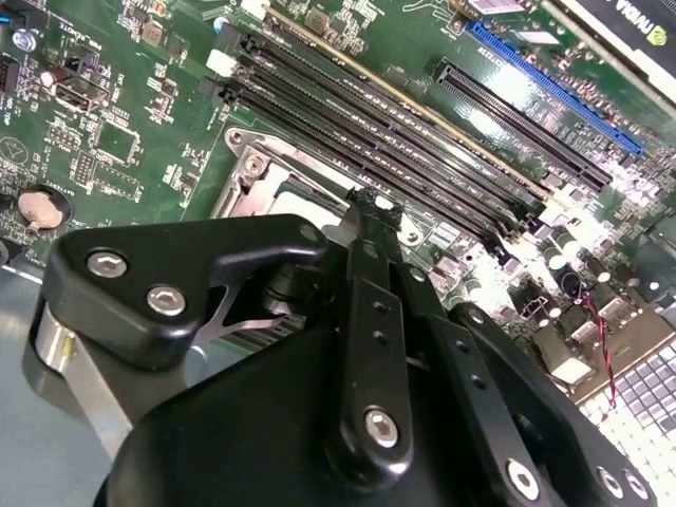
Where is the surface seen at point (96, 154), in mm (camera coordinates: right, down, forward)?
(-108, -44, 187)

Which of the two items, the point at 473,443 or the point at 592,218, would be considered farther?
the point at 592,218

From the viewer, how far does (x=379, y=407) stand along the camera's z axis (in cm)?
6.6

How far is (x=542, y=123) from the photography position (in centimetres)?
17.5

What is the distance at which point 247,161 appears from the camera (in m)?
0.180

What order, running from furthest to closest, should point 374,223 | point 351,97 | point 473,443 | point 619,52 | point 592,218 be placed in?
1. point 592,218
2. point 351,97
3. point 374,223
4. point 619,52
5. point 473,443

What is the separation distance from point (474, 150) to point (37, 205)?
201 mm

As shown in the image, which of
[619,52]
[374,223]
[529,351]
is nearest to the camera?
[619,52]

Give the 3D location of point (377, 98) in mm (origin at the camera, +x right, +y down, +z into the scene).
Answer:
(17, -61, 168)

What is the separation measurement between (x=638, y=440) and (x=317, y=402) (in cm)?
18.6

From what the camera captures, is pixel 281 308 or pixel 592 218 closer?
pixel 281 308

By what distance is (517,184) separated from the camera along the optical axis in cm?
18.7

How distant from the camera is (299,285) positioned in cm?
10.9

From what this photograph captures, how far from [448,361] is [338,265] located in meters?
0.042

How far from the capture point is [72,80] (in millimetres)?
163

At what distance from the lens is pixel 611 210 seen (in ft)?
0.640

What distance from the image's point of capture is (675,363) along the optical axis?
0.183 meters

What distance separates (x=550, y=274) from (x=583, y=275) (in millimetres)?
16

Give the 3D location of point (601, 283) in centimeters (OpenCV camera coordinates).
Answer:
(13.6, 1.6, 21.3)

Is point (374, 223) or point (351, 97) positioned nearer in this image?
point (374, 223)

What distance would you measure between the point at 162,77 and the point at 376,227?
109mm

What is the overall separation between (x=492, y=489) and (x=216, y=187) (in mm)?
167

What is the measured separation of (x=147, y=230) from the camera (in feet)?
0.277
